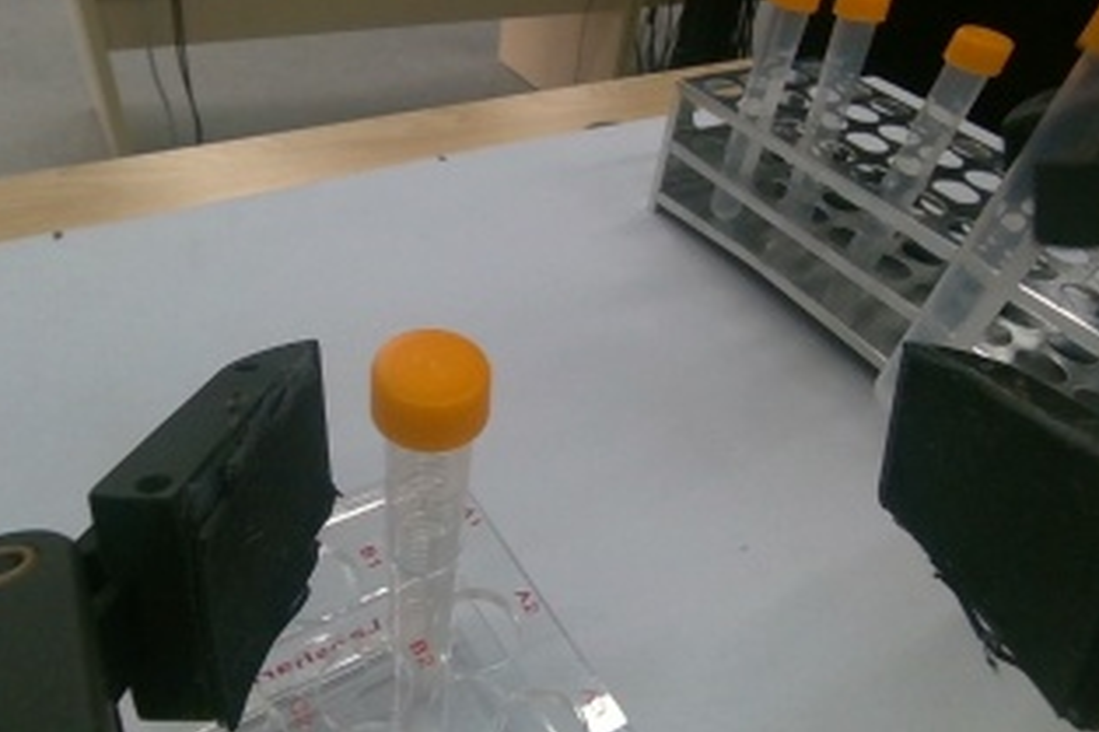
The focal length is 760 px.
**the orange cap at (432, 373), width
(Unit: centimetres)**
1.9 cm

**How far from the camera would you say the orange cap at (432, 373) is, in centimetres?**
12.9 cm

